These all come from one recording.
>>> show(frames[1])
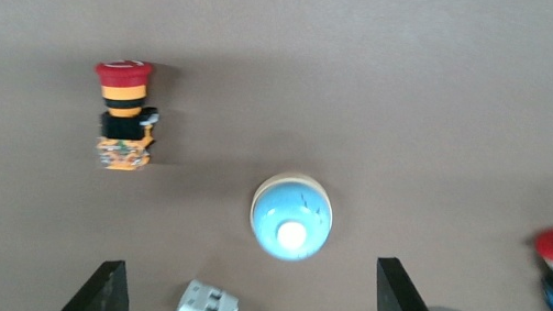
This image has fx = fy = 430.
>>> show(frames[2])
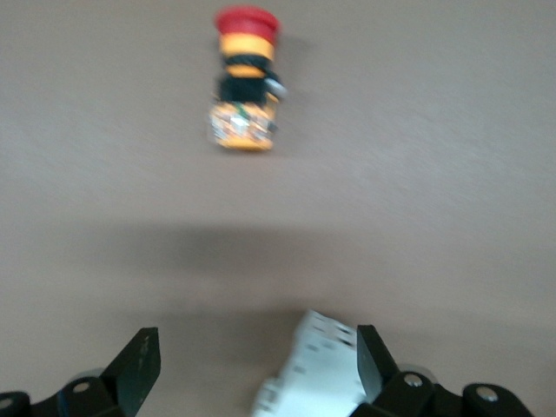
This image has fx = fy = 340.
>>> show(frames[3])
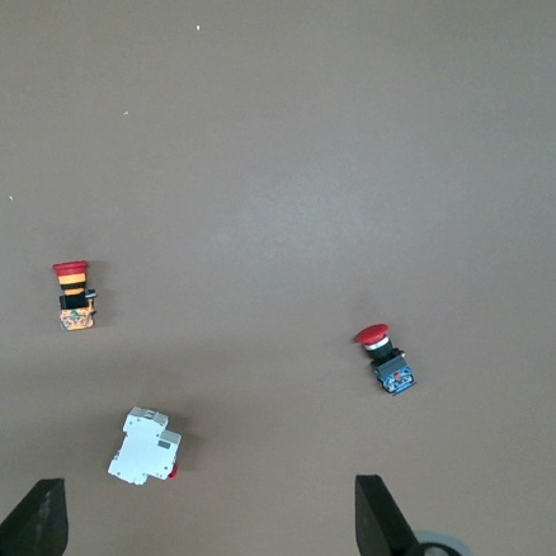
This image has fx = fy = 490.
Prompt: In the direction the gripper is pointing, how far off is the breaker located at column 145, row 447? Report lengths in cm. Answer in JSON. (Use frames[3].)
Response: {"value_cm": 37.8}

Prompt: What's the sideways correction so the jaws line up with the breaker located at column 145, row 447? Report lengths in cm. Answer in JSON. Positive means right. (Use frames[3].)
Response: {"right_cm": -9.6}

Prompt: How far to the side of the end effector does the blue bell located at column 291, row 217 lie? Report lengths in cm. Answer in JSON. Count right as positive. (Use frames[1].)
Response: {"right_cm": 2.1}

